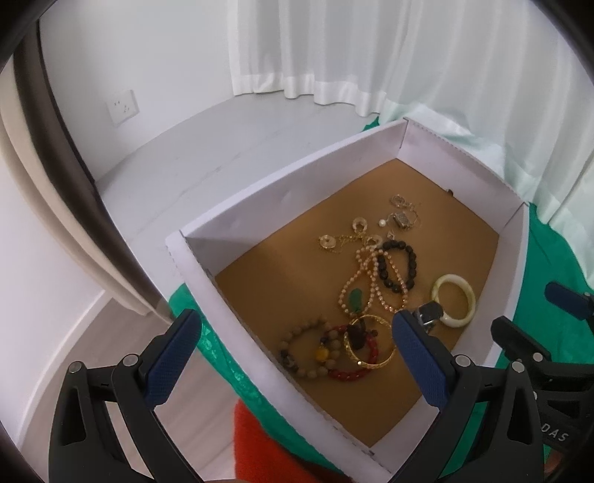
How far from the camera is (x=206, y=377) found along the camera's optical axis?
789 mm

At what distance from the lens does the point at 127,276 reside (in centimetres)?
54.8

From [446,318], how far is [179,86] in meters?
0.91

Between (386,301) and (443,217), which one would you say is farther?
(443,217)

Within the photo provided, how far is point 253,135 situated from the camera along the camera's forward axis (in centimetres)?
57.9

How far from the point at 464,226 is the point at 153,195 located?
0.68 m

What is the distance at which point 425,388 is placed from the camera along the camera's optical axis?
66mm

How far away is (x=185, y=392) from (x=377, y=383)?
2.974 feet

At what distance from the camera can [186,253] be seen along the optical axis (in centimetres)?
20.2

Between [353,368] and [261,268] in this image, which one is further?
[261,268]

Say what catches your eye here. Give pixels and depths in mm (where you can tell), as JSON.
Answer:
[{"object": "white cardboard box", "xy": [208, 268]}, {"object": "gold bangle", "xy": [369, 346]}, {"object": "grey floor", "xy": [186, 156], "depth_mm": 550}, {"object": "pale jade bangle", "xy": [455, 300]}]

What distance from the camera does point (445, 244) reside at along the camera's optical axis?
1.059 ft

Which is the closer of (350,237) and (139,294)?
(350,237)

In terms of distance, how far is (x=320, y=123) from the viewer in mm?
600

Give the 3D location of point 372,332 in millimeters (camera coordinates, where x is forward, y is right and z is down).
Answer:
(248, 94, 107)

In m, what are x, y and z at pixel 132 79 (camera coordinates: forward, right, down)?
(0.415, -0.482, -0.489)

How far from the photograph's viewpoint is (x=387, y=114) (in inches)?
21.16

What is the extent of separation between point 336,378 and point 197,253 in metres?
0.21
